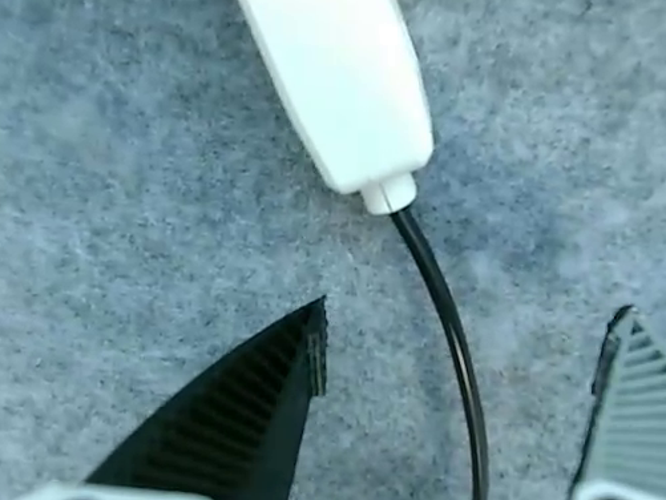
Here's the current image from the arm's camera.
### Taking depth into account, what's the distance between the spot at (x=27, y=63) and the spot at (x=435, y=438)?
0.128 metres

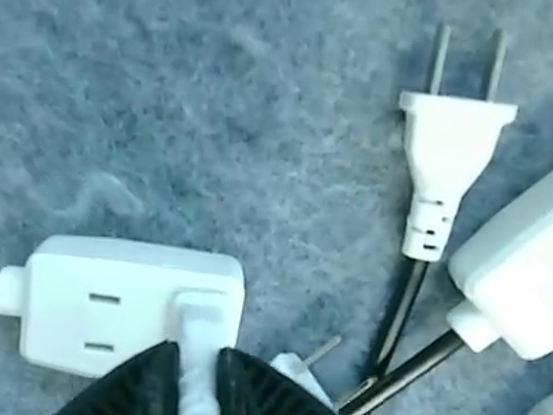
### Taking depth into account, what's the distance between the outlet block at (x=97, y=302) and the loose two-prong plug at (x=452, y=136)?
0.081 metres

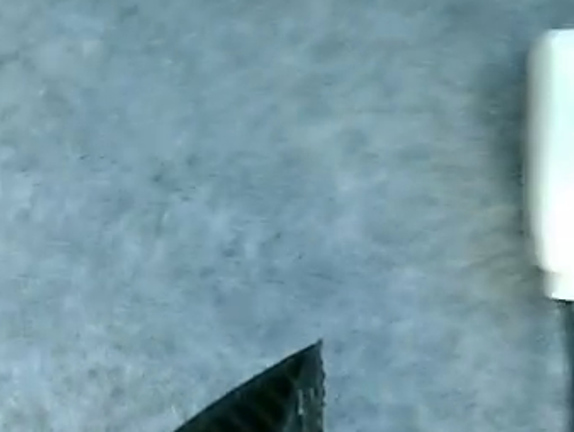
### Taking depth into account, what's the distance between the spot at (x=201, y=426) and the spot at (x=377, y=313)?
0.092 metres

